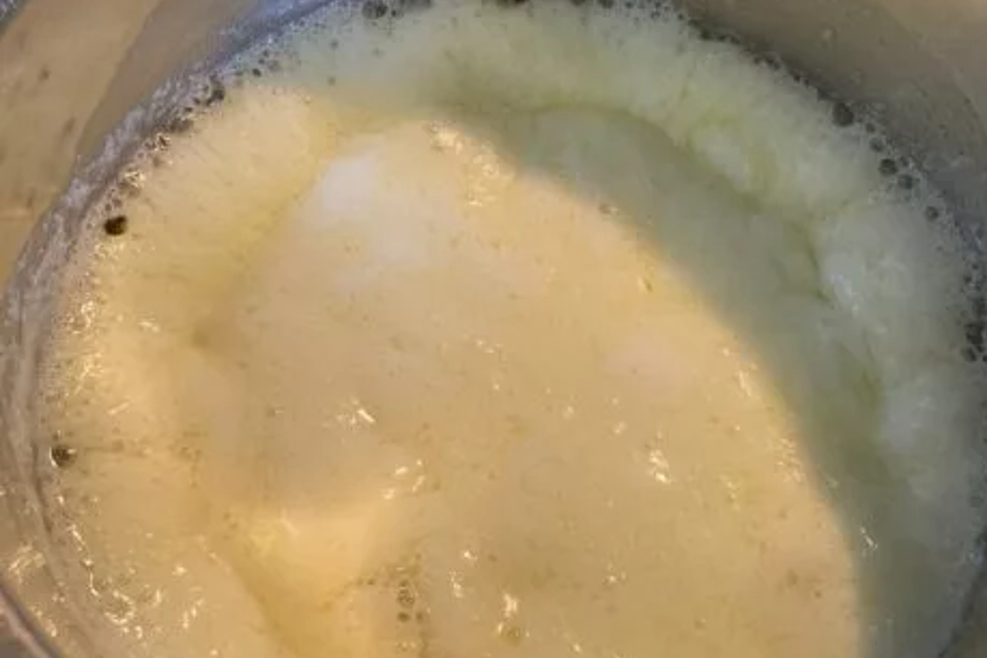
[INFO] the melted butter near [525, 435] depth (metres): 0.389
